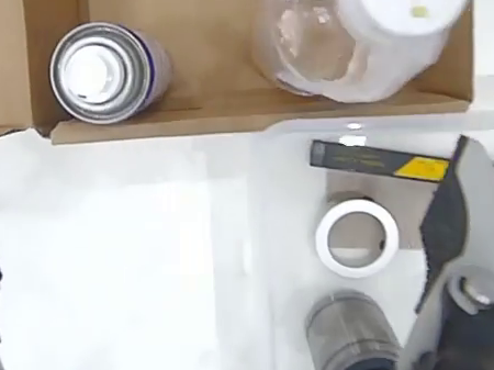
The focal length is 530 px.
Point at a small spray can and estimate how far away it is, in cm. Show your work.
Location: (102, 70)
Edges: (110, 23), (110, 124)
Size in the image = 124 - 23 = 101 px
Real size: about 4.3 cm
Depth = focal length * real size / size in the image = 530 * 4.3 / 101 = 22.6 cm
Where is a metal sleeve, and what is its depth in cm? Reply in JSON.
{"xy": [354, 342], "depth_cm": 27.9}
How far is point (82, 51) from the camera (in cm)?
22.1
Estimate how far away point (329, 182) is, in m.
0.326
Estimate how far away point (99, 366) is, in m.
0.344
